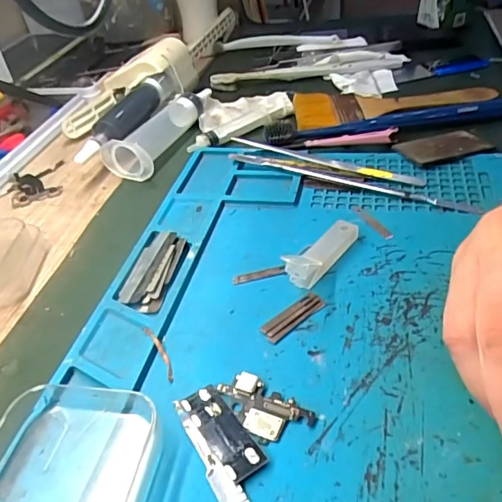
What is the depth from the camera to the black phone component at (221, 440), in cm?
19.3
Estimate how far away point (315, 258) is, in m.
0.255
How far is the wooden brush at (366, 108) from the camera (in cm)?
40.7
